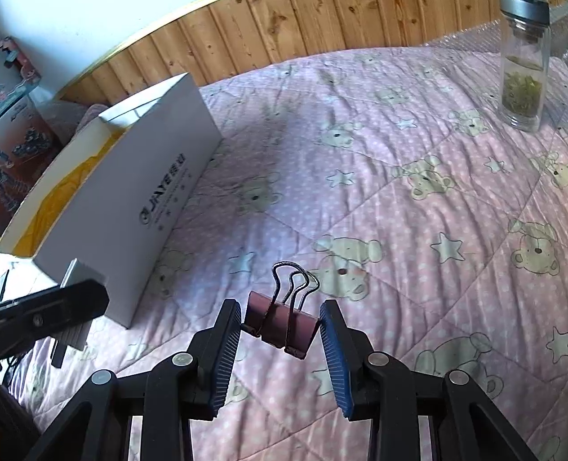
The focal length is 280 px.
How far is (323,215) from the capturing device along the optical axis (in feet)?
0.813

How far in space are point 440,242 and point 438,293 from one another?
45 mm

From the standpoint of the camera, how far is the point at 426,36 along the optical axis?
1.446 feet

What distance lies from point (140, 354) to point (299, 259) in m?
0.167

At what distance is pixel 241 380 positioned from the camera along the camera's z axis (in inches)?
6.82

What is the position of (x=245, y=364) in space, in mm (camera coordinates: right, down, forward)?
(-27, 96, 181)

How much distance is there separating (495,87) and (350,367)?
0.487 metres

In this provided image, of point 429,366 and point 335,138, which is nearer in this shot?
point 429,366

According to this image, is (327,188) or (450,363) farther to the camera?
(327,188)

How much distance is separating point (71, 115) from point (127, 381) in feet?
3.373

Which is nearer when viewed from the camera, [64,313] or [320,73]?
[64,313]

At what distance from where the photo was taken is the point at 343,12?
17.59 inches

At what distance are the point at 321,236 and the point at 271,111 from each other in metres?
0.270

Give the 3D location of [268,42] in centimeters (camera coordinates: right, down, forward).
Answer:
(-3.3, -43.7, 53.5)

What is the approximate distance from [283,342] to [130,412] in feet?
0.229

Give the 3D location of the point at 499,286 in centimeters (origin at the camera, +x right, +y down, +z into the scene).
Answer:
(15.9, 4.0, 15.4)

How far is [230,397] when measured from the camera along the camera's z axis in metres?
0.166

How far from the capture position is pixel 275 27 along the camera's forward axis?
1.642 feet

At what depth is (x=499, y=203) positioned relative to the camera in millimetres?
194

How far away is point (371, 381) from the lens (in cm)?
7.1

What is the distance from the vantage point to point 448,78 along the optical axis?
13.77 inches

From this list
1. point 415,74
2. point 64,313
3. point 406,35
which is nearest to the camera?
point 64,313

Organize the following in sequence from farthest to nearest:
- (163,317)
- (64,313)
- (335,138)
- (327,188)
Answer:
(335,138) > (327,188) > (163,317) > (64,313)
